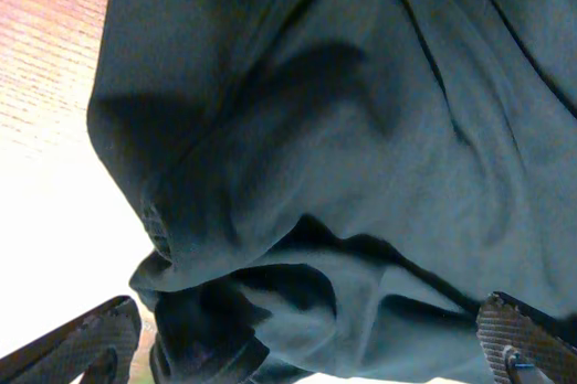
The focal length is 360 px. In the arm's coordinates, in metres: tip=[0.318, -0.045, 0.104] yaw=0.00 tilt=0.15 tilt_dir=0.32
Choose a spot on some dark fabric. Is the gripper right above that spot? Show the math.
Dark fabric: at (377, 147)
Going straight down, the gripper lands at: (282, 183)
Gap right in the picture ≈ 0.050 m
Gap up in the picture ≈ 0.014 m
Picture right, in the arm's axes = (cos(yaw), sin(yaw)) = (cos(0.00), sin(0.00)) = (1.000, 0.000)
Picture up, in the arm's axes = (-sin(yaw), cos(yaw)) = (0.000, 1.000)
Move = gap right × picture right + gap up × picture up = 0.050 × (1.000, 0.000) + 0.014 × (0.000, 1.000) = (0.050, 0.014) m
Goal = tip + move = (0.318, -0.045) + (0.050, 0.014) = (0.368, -0.031) m
Distance to move = √(0.050² + 0.014²) = 0.052 m
Lined up (within 0.02 m)? 0.052 ≥ 0.02, so no
